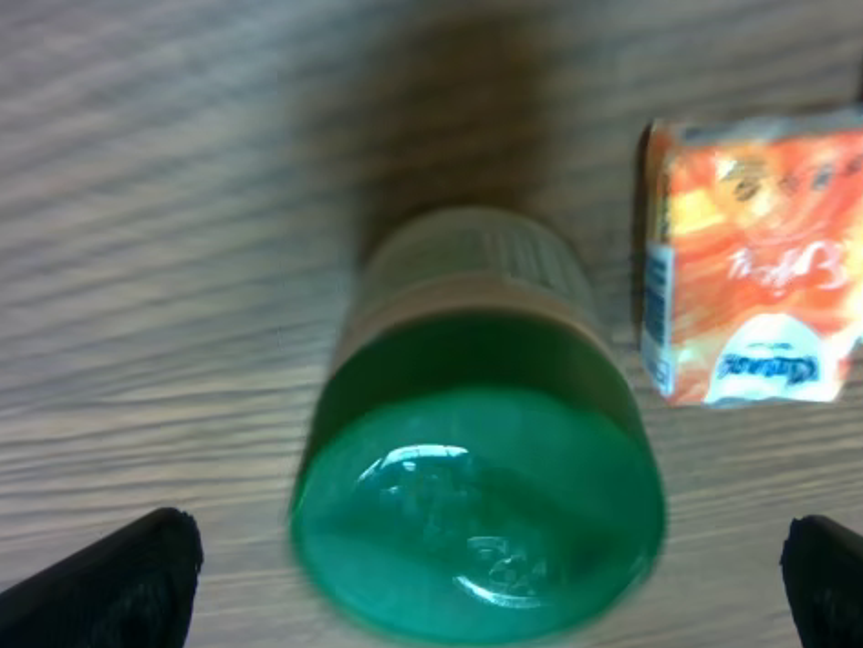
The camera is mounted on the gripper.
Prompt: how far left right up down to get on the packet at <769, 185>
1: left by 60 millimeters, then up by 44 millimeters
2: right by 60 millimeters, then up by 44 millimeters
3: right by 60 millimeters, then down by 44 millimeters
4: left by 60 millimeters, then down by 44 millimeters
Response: 2

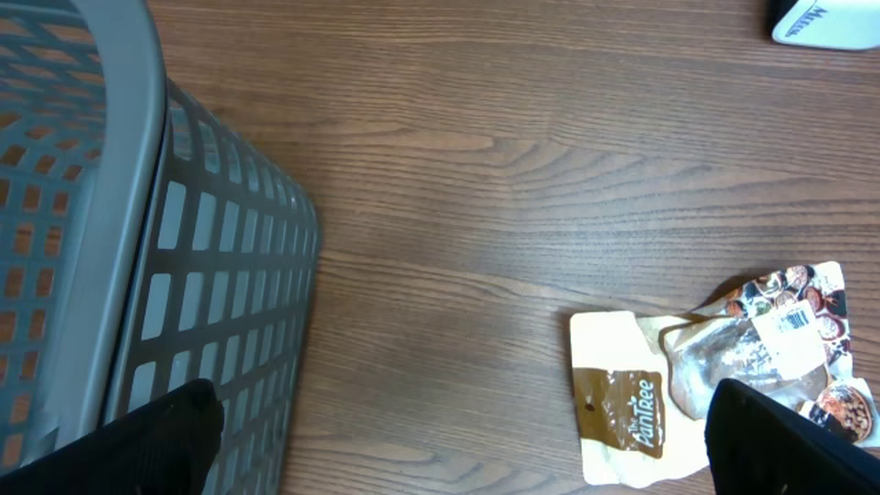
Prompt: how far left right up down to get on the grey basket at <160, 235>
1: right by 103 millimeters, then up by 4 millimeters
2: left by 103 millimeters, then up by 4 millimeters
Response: 2

